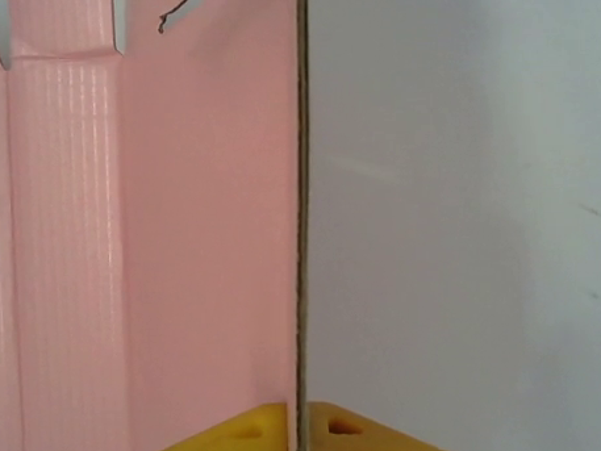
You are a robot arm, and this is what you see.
### How far off is the paper box at <67, 253> from whoever took this picture? No need to be exact.
153 millimeters

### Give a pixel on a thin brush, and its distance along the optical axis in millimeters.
The camera can't see the thin brush from here.

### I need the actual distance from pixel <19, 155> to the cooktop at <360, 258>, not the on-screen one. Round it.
I don't see the cooktop anywhere in the frame.

